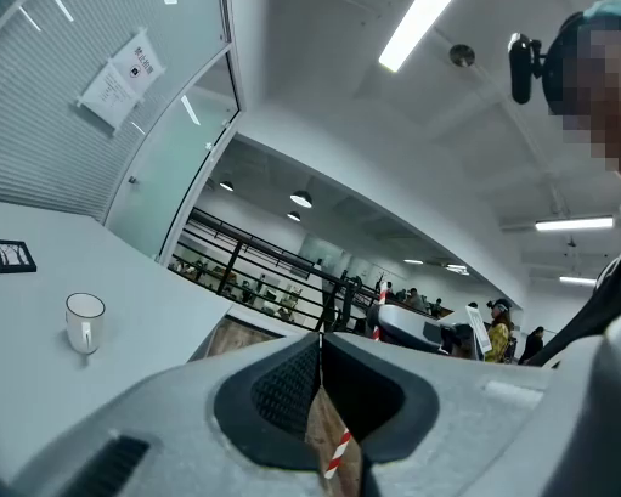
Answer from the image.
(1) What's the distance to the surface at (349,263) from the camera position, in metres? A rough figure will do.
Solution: 4.65 metres
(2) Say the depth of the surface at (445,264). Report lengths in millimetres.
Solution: 4112 millimetres
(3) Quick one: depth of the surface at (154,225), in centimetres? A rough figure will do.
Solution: 154 centimetres
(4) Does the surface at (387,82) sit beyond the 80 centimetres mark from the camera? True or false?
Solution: True
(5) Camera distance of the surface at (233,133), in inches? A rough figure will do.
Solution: 76 inches
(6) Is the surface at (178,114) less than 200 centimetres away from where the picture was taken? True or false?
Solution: True
